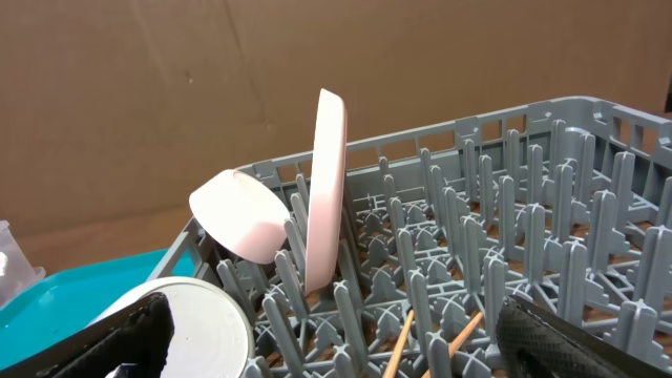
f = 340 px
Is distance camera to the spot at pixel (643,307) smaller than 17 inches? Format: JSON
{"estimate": true}
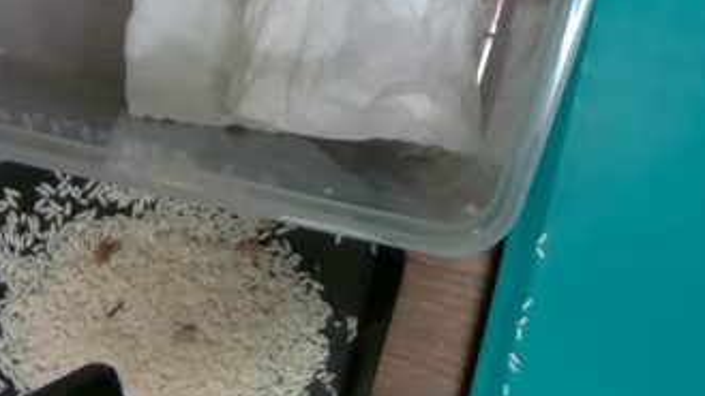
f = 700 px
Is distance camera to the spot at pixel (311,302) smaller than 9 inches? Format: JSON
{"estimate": false}
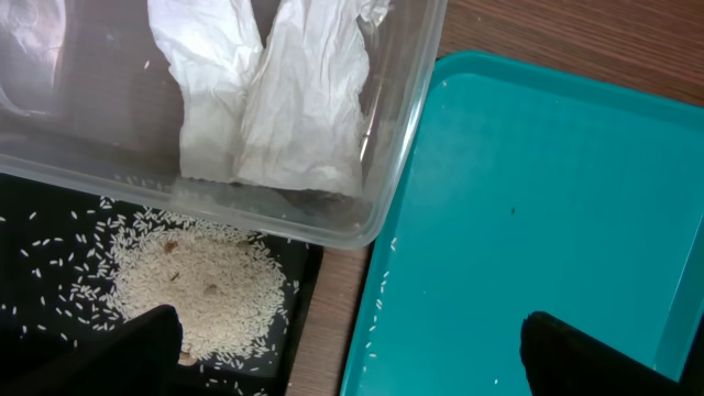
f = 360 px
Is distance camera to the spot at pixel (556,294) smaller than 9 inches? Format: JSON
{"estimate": false}
